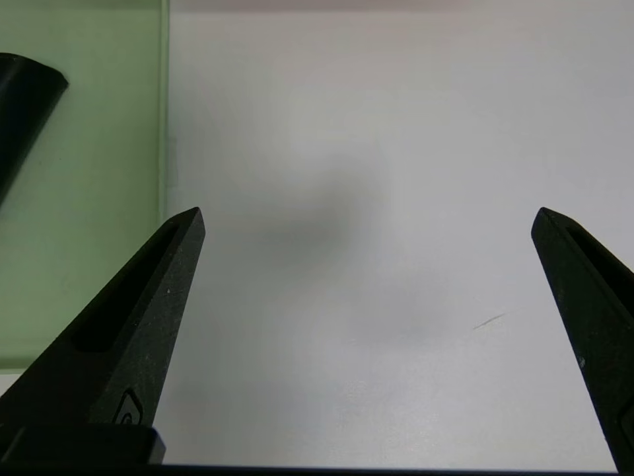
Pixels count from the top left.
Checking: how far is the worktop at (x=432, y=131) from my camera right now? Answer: 27.9cm
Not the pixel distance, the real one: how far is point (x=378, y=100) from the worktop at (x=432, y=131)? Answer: 4.2cm
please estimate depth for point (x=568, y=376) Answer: 26.1cm
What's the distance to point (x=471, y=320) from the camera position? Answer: 26.5cm
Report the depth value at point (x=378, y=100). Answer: 28.1cm
